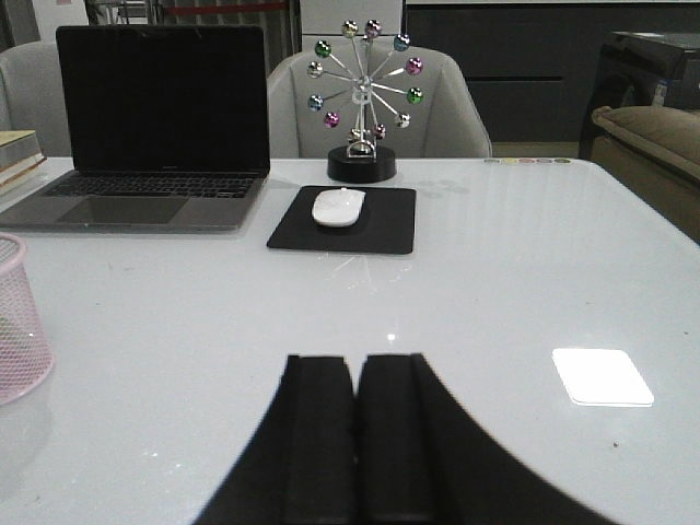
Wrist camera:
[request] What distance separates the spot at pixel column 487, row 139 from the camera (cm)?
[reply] 93.6
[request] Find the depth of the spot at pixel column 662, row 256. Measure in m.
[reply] 0.569
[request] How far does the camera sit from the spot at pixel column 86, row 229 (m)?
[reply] 0.642
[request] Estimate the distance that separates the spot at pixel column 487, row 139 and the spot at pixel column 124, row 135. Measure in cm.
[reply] 59.0
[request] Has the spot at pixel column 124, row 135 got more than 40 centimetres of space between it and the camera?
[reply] yes
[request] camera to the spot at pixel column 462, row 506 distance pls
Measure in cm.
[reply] 7.0
